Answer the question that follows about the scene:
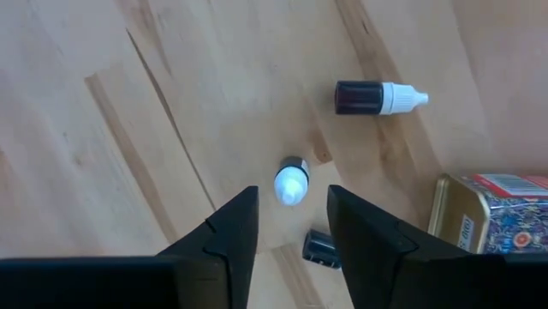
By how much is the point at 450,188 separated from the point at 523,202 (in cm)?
3.4

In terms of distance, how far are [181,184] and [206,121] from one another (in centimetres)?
4.8

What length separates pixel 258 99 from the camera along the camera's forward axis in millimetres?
172

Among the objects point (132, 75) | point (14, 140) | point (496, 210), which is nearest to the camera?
point (496, 210)

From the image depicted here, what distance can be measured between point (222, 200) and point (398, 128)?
12.1cm

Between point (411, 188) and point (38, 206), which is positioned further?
point (38, 206)

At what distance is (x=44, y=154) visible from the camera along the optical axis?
0.659ft

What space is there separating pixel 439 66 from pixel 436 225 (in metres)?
0.09

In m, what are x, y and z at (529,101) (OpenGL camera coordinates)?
(0.142, 0.029, -0.153)

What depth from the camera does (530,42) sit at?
0.15 meters

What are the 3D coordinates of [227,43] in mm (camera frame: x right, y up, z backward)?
(-27, 66, -168)

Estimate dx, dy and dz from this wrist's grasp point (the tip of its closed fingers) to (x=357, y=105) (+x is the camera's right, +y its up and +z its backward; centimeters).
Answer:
(3.5, 4.5, -4.1)

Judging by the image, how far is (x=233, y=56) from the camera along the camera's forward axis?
0.553ft

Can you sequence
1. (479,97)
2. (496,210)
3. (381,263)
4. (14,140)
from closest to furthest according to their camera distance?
1. (381,263)
2. (496,210)
3. (479,97)
4. (14,140)

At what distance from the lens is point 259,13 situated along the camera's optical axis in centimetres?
16.2

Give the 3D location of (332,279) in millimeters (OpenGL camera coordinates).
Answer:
(41, -86, -191)

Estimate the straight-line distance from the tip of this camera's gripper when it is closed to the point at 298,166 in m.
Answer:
0.05

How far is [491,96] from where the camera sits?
155 millimetres

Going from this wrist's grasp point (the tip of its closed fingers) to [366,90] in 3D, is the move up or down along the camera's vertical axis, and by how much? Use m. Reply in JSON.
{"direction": "up", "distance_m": 0.052}

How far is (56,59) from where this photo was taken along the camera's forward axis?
0.18m

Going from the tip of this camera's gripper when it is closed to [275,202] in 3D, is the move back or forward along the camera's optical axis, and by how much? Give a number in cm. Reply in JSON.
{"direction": "forward", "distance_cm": 7.6}

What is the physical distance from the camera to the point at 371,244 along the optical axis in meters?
0.07

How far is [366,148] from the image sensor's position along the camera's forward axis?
0.557 feet

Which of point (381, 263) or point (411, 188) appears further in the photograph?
point (411, 188)

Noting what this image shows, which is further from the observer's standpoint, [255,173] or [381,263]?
[255,173]

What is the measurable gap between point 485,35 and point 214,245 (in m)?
0.18

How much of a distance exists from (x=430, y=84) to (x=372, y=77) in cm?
3.2
